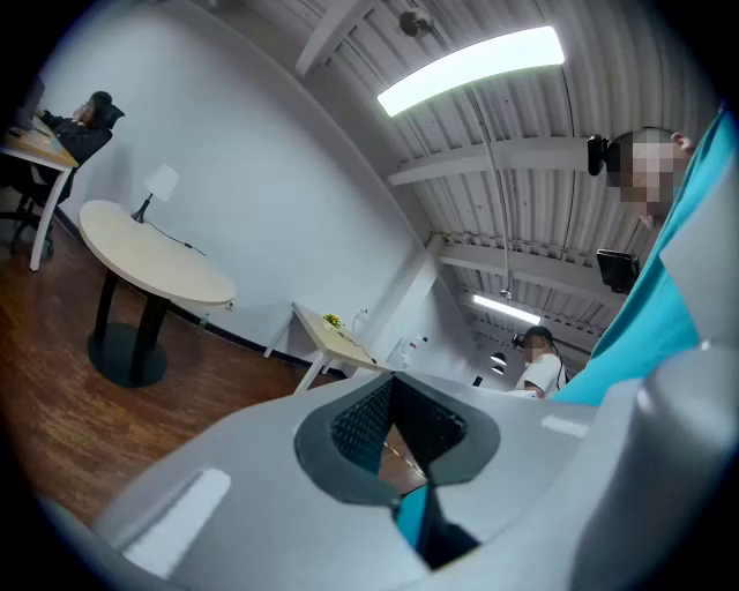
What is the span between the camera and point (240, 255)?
1.507 m

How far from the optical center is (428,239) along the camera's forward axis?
2.929 m

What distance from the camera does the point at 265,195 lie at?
152.4cm

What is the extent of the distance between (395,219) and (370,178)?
697mm

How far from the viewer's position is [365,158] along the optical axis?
2.000 m

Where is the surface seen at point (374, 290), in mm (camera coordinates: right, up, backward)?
(56, 37, -2448)

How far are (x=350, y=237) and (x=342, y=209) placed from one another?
35.9 cm

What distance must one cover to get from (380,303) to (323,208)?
148.3 centimetres

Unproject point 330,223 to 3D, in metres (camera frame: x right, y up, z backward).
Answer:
(-0.474, 0.829, -1.964)

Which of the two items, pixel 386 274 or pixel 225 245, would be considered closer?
pixel 225 245

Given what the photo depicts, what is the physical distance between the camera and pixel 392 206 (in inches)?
94.38

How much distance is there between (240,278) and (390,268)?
1.921 m

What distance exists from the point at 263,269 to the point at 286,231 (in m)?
0.477

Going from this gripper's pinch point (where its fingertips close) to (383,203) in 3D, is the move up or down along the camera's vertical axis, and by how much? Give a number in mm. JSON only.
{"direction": "up", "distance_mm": 1325}

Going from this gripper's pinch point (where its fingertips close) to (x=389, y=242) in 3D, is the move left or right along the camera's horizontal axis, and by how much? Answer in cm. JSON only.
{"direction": "right", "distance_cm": 26.7}

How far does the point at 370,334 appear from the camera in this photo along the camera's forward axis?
2.541 m

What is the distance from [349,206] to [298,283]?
1142mm

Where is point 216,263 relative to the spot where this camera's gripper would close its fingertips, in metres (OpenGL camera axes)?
(-1.518, 0.339, -1.260)

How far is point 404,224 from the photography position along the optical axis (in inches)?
101.33

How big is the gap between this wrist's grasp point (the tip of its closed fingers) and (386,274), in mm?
2438

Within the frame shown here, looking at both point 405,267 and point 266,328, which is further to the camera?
point 405,267

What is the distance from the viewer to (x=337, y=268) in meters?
2.102

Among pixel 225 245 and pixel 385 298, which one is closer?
pixel 225 245

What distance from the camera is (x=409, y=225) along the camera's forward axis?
103.04 inches

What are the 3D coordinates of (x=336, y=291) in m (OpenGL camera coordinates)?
(-0.425, 0.018, -2.141)
